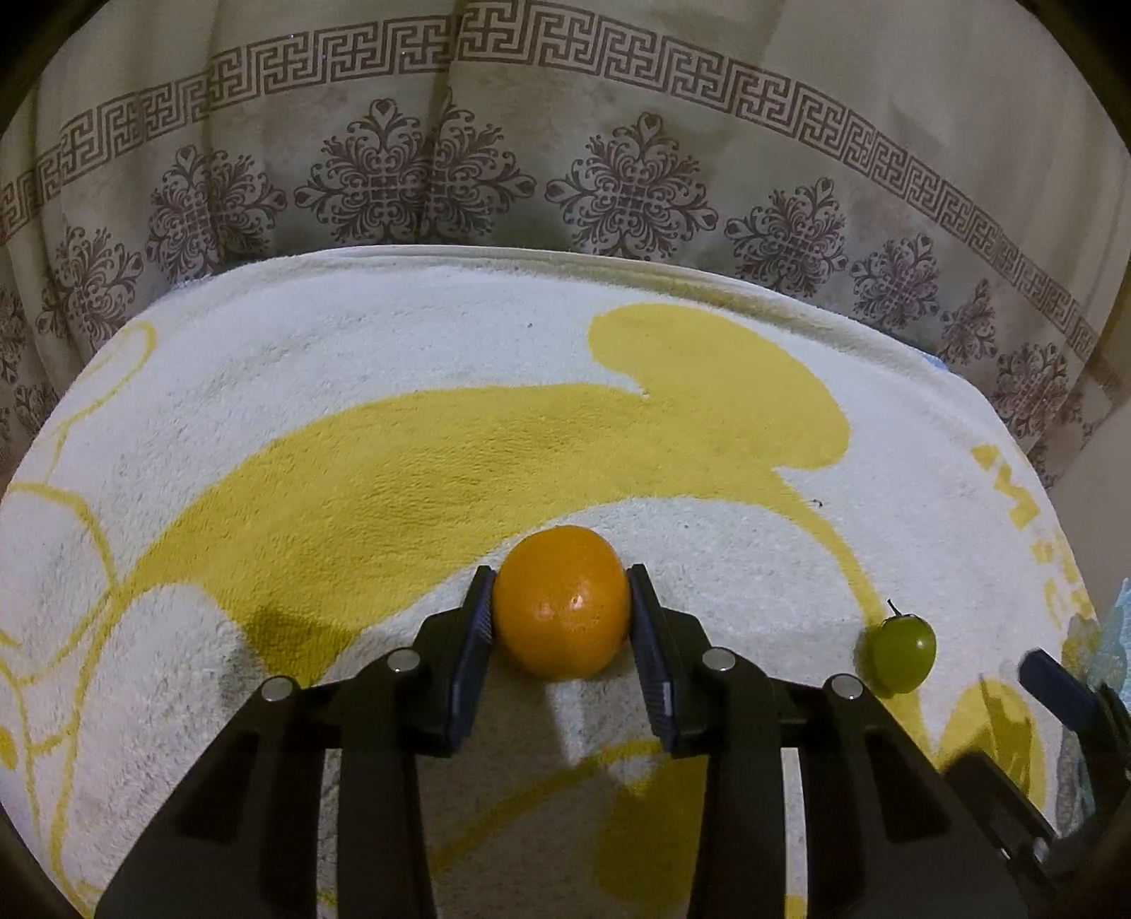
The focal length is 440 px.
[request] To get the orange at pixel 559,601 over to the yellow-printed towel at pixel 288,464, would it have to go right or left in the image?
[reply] left
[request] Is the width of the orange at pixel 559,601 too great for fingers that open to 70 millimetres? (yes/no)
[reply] no
